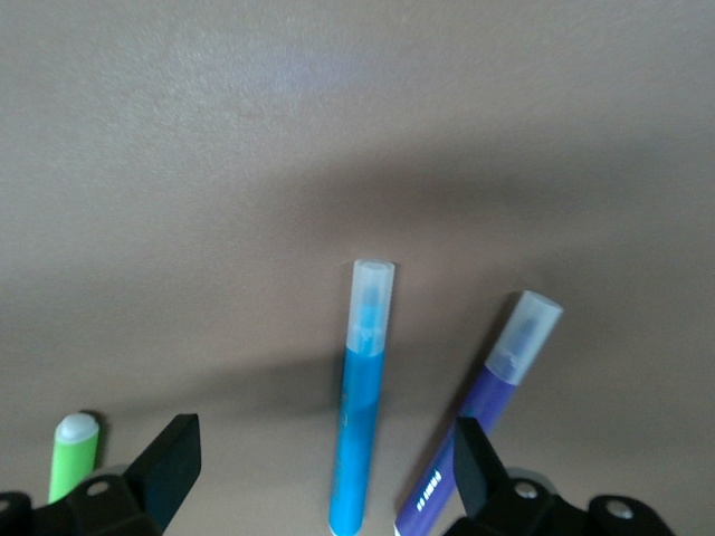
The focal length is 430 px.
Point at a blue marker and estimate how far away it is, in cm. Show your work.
Pixel: (362, 413)
Opposite edges: (341, 396), (378, 400)
Size in pixels = sqrt((378 - 341)^2 + (400 - 396)^2) = 37 px
Physical size ≈ 1.5 cm
Distance = focal length * physical size / size in pixels = 430 * 1.5 / 37 = 17.4 cm
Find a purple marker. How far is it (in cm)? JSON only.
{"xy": [493, 413], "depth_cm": 17.7}
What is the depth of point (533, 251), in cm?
17.0
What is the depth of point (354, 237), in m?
0.168
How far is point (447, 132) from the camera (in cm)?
15.7
